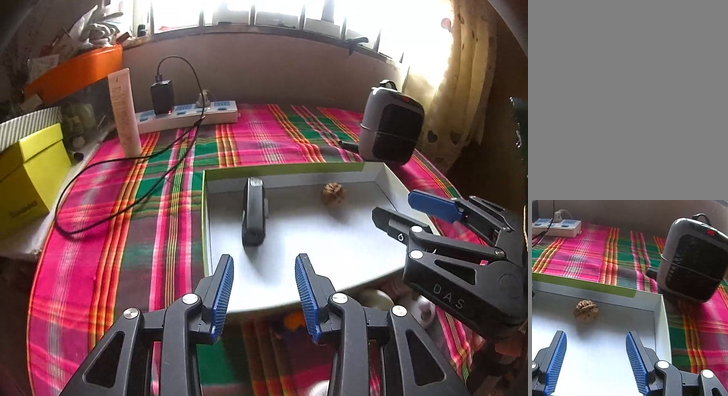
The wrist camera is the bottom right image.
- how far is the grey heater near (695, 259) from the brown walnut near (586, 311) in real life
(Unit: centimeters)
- Just about 17.5 centimeters.
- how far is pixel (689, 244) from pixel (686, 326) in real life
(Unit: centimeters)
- Just about 12.1 centimeters.
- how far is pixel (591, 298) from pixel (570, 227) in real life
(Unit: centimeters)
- Just about 23.5 centimeters.
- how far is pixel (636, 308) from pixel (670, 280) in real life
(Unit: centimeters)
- Just about 7.5 centimeters.
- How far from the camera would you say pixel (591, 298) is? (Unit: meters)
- Maybe 0.217 meters.
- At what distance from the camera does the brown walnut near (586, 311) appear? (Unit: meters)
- It's 0.182 meters away.
